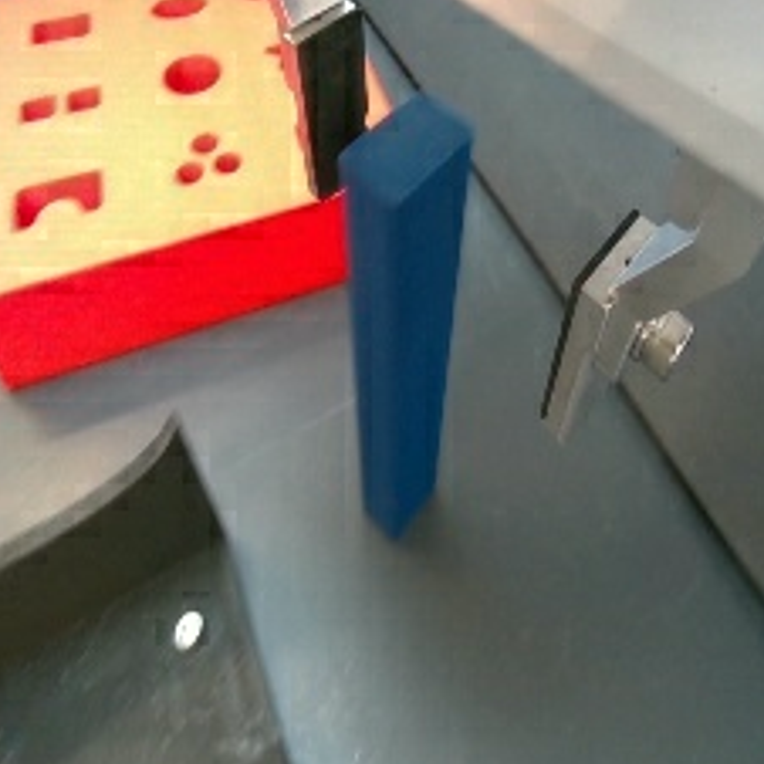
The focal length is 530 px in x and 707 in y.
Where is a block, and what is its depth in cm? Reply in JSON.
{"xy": [407, 177], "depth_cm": 13.0}
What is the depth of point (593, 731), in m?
0.213
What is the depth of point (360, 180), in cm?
13.1
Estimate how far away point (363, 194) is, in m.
0.132
